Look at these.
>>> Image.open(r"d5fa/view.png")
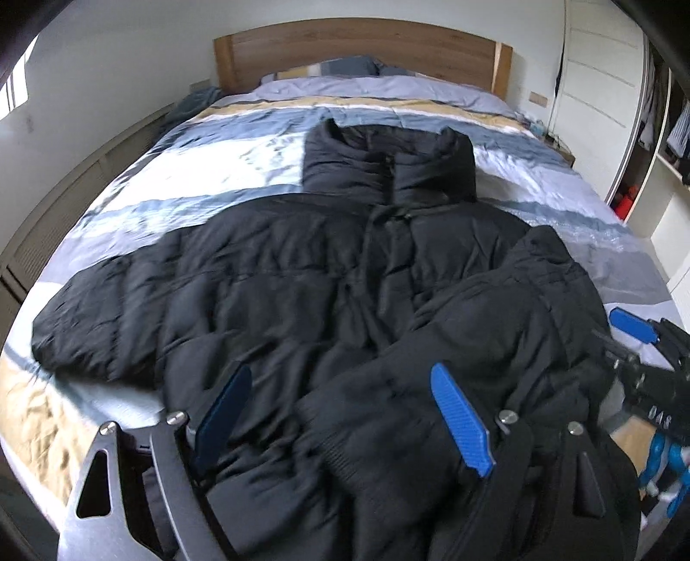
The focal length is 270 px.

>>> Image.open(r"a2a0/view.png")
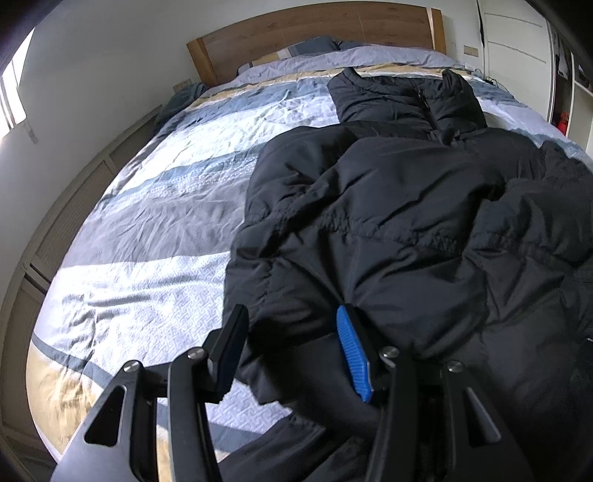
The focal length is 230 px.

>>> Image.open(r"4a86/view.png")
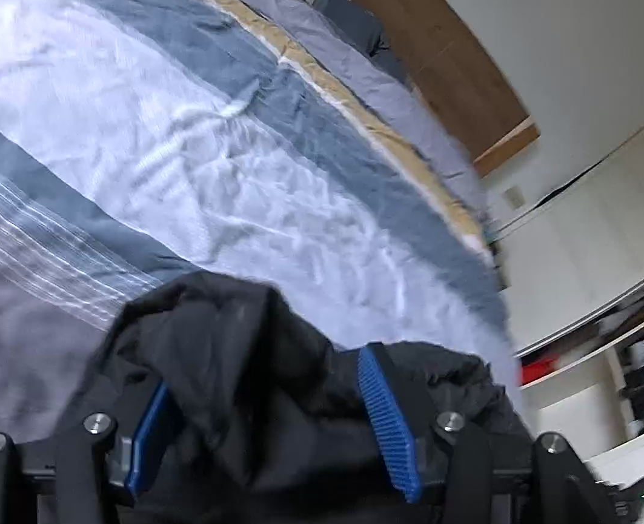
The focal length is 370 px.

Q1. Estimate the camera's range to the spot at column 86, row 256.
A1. 0.259 m

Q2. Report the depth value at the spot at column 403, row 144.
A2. 1.158 m

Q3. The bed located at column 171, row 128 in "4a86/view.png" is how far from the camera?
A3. 0.404 m

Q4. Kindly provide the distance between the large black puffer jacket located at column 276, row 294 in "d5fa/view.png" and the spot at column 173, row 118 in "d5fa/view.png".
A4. 1.695 m

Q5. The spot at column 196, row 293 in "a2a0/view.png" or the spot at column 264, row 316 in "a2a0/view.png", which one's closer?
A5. the spot at column 264, row 316 in "a2a0/view.png"

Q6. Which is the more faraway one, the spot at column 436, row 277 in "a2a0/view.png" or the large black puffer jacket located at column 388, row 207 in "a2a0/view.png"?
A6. the large black puffer jacket located at column 388, row 207 in "a2a0/view.png"

